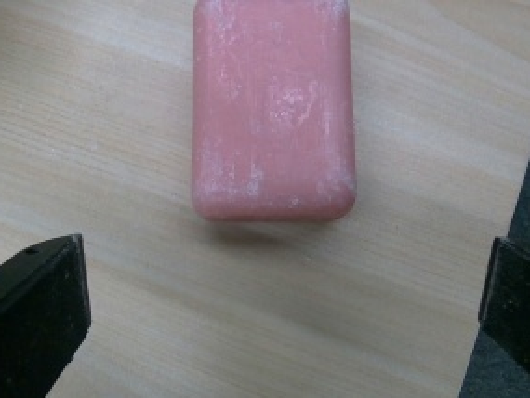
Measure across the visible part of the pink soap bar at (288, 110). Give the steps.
True span ≈ 5.0 cm
Opposite edges: (194, 110), (352, 110)
Apparent span = 352 − 194 = 158 px
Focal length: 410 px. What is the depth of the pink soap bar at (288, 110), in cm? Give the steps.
Distance = focal length × true span ÷ apparent span = 410 × 5.0 ÷ 158 = 13.0 cm
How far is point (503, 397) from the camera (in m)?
0.74
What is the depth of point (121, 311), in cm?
14.9
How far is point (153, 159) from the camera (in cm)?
15.6
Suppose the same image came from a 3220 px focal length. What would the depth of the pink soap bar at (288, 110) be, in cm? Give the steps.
Distance = focal length × true span ÷ apparent span = 3220 × 5.0 ÷ 158 = 101.9 cm
